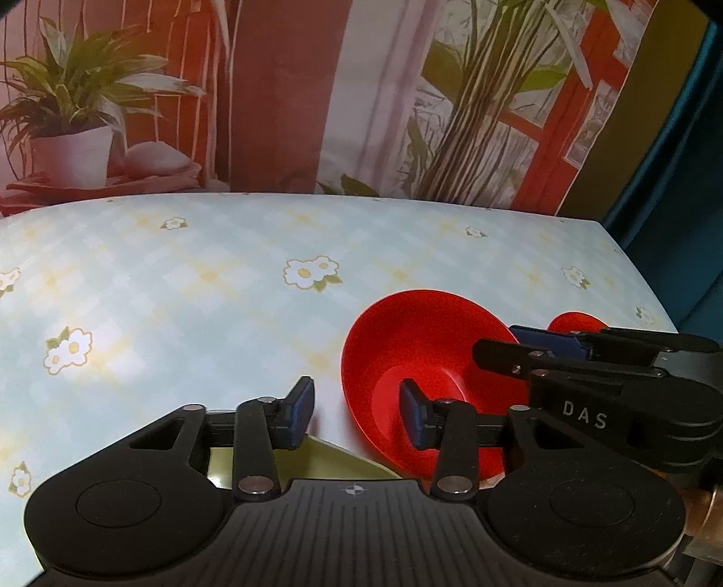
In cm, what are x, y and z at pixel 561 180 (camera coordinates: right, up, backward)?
(30.2, 17.5, -40.4)

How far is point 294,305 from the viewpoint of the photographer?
22.6 cm

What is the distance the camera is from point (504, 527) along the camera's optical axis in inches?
1.72

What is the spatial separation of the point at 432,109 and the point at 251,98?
193mm

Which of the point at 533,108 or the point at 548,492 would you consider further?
the point at 533,108

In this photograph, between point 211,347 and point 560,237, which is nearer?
point 211,347

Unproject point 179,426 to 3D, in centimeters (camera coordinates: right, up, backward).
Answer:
(-4.9, -3.5, -8.2)

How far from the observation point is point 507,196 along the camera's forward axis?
413mm

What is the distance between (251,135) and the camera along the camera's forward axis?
0.32m

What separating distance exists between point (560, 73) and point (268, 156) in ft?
1.19

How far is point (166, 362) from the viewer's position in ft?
0.58

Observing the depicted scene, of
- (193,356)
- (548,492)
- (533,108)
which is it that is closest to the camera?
(548,492)

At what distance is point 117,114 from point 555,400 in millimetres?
438

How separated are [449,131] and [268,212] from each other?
22.6 centimetres

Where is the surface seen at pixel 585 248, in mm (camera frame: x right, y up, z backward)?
(314, 71, -378)

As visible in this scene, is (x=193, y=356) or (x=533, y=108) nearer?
(x=193, y=356)

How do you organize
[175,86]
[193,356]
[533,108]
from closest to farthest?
1. [193,356]
2. [175,86]
3. [533,108]

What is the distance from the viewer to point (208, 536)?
0.139 ft

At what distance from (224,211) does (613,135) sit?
0.53m

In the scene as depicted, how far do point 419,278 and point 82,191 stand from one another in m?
0.41

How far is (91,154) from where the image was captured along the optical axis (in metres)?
0.28

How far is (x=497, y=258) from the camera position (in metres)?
0.31

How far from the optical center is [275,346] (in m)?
0.20
